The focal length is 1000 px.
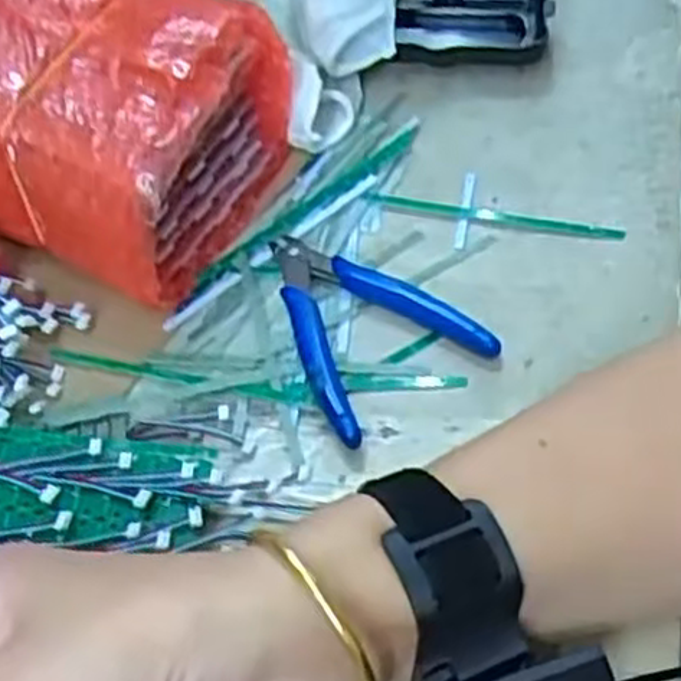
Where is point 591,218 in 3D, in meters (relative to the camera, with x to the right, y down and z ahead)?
(0.117, -0.057, 0.469)

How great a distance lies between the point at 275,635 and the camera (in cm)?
27.1

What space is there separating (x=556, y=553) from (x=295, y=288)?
0.197 metres

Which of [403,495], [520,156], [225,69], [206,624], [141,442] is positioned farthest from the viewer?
[520,156]

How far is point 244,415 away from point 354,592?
0.517ft

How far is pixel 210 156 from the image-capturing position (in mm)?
494

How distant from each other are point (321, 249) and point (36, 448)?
6.33 inches

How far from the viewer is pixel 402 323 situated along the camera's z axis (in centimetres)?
44.8

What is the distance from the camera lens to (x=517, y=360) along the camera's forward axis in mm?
426

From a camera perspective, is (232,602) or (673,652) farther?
(673,652)

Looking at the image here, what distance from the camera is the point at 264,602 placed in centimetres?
27.2

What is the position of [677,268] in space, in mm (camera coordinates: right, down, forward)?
(148, -32, 439)

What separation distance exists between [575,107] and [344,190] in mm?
130

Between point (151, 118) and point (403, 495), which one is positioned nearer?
point (403, 495)

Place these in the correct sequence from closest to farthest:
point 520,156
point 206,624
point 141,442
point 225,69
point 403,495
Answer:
point 206,624 < point 403,495 < point 141,442 < point 225,69 < point 520,156

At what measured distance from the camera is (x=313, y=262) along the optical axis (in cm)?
46.9

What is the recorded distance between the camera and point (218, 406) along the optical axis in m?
0.430

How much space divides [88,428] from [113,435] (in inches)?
0.43

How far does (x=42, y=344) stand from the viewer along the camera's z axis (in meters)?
0.465

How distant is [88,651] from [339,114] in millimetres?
340

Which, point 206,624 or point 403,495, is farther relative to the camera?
point 403,495

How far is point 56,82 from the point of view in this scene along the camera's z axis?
44.6 cm

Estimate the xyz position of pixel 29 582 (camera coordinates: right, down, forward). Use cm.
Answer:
(-8.9, 6.9, 28.9)
